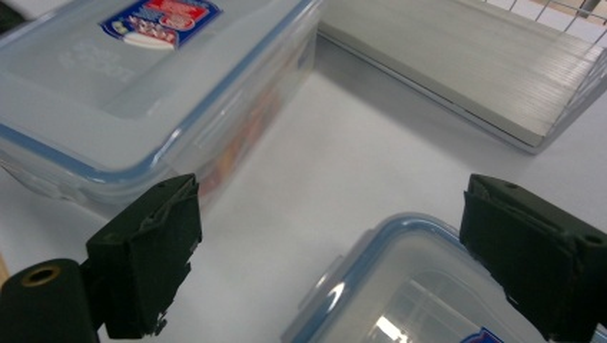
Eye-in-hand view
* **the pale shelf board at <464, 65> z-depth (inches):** 10
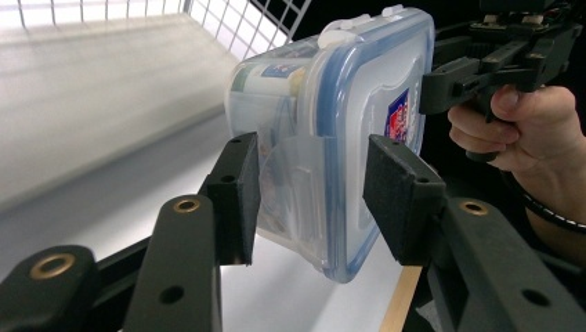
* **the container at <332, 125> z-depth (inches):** 4
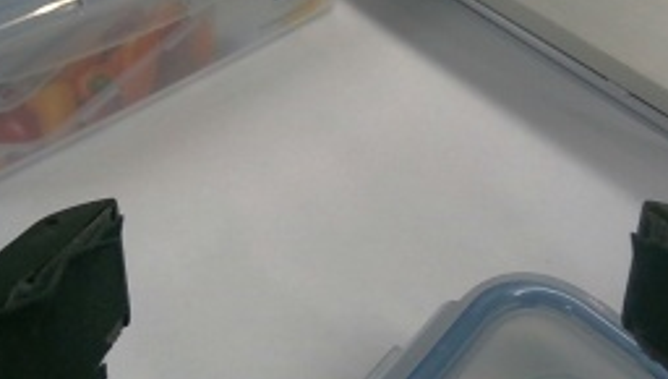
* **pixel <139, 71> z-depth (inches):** 8
